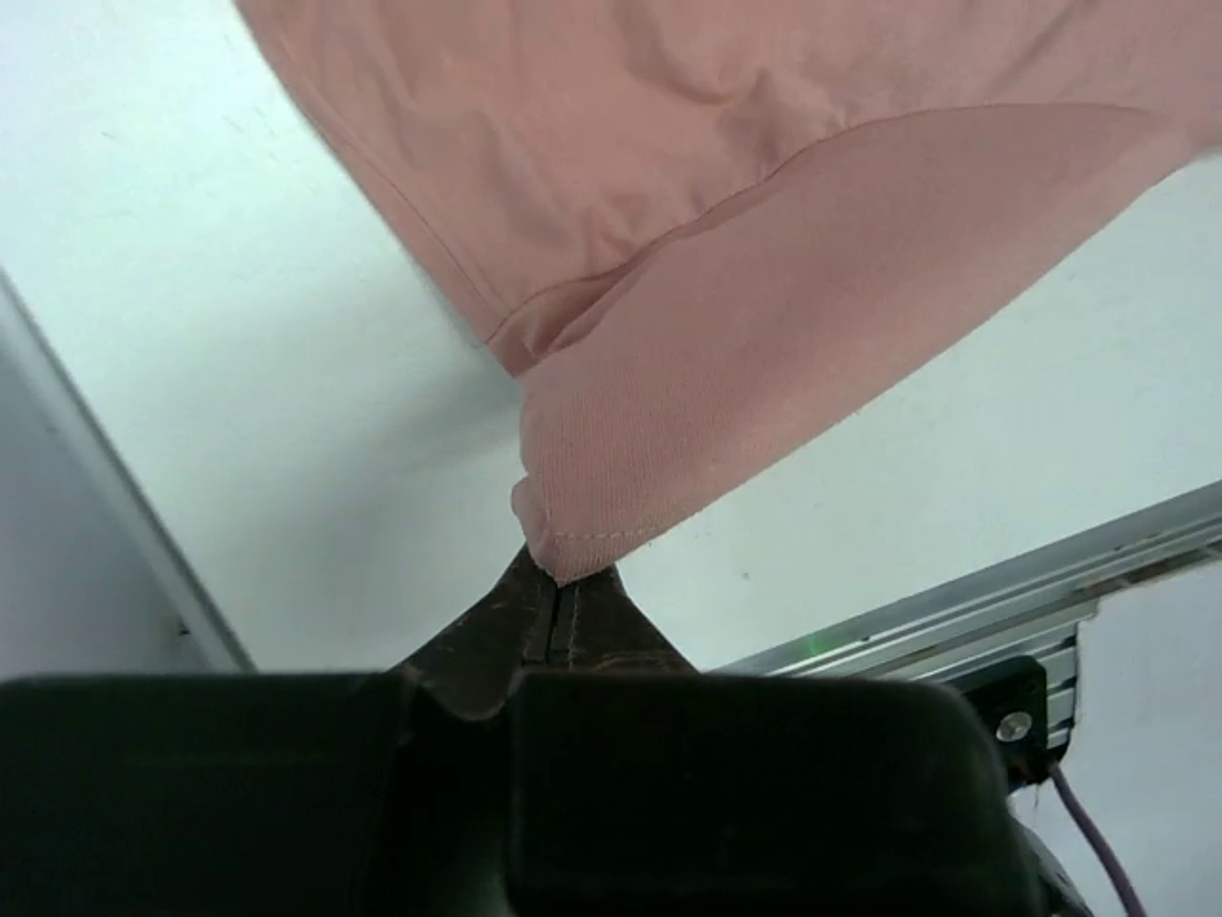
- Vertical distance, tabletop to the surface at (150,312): 0 inches
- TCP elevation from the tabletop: 6 inches
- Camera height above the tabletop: 11 inches
